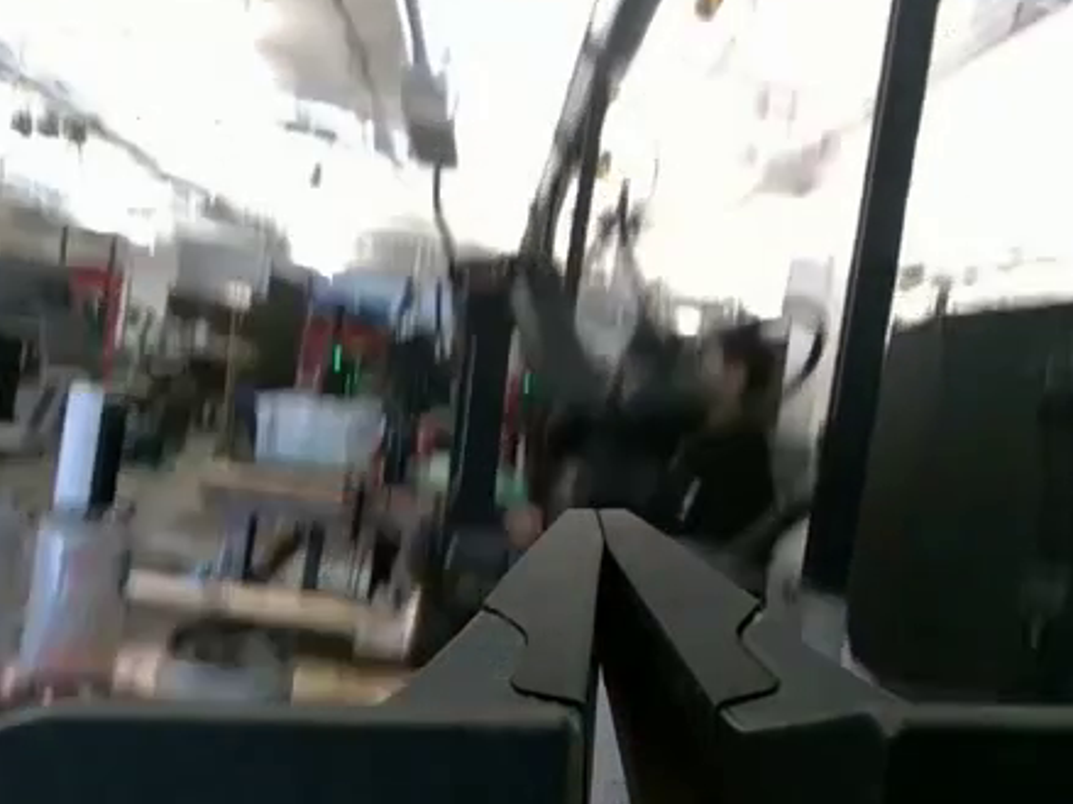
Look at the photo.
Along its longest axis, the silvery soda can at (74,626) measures 10.4cm.
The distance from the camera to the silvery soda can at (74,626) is 50.6cm.
